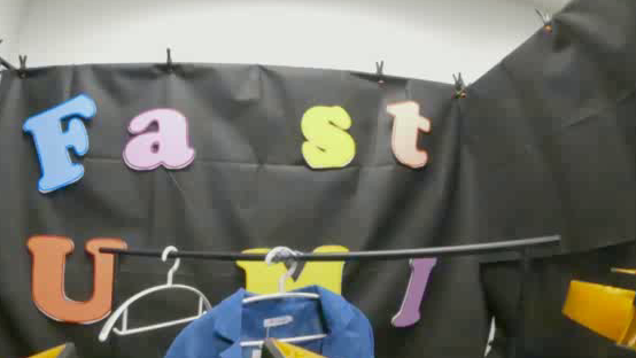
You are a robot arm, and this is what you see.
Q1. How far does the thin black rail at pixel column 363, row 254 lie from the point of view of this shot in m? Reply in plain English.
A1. Somewhere near 0.559 m.

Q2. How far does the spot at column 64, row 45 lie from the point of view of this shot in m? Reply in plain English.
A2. Somewhere near 1.474 m.

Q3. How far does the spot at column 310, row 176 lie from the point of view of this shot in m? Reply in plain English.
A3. Somewhere near 1.133 m.

